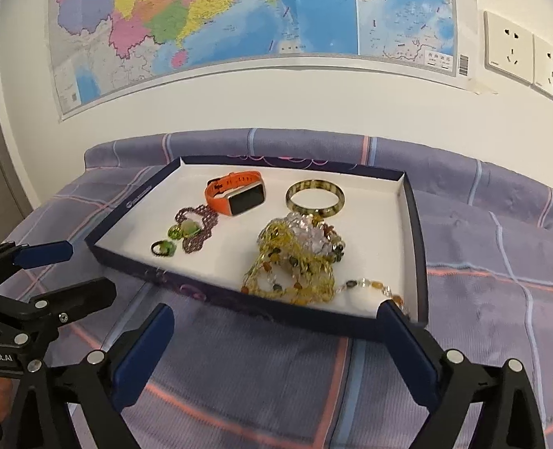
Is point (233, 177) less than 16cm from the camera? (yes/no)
no
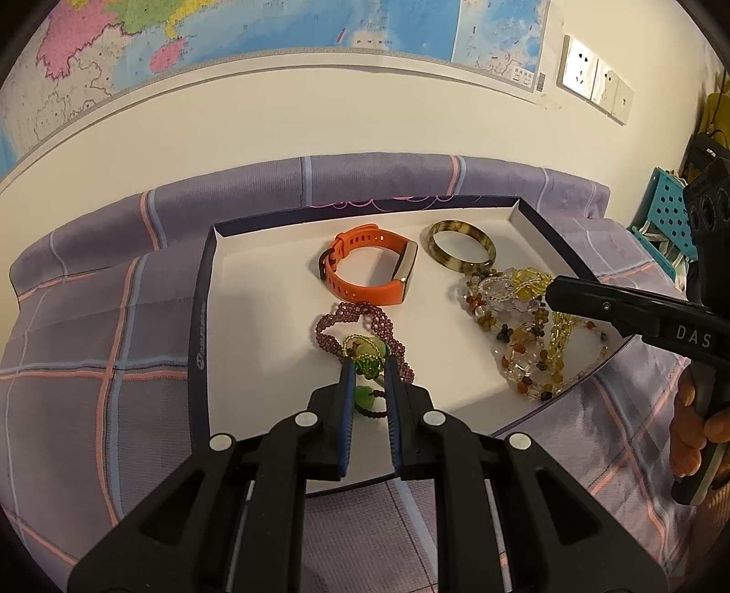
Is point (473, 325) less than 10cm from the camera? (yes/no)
no
